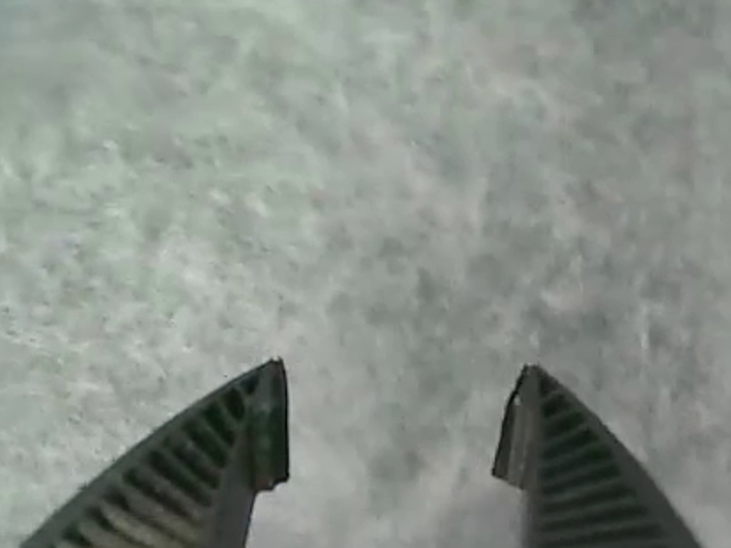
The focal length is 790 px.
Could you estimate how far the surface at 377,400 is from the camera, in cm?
17.4
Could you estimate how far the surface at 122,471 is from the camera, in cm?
10.2
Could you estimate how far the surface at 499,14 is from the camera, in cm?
17.9
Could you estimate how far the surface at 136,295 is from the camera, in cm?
16.9
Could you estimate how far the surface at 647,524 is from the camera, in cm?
9.6
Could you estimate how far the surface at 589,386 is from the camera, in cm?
17.9
